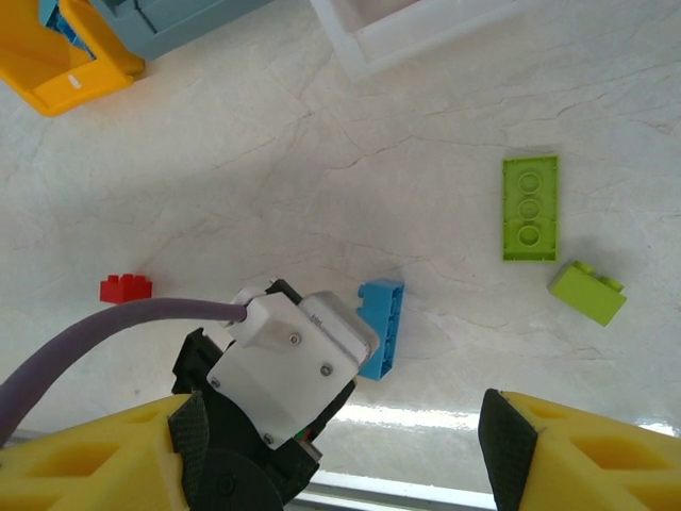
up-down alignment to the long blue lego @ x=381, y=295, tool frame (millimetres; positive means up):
-70
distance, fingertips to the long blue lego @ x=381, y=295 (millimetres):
182
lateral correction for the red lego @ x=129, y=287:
left
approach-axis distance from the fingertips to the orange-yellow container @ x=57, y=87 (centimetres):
34
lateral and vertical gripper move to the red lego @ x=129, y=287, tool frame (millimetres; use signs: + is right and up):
(-191, -120)
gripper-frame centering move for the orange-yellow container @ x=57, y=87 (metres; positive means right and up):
(-0.26, 0.04)
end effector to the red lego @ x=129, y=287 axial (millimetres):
259
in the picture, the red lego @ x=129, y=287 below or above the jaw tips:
above
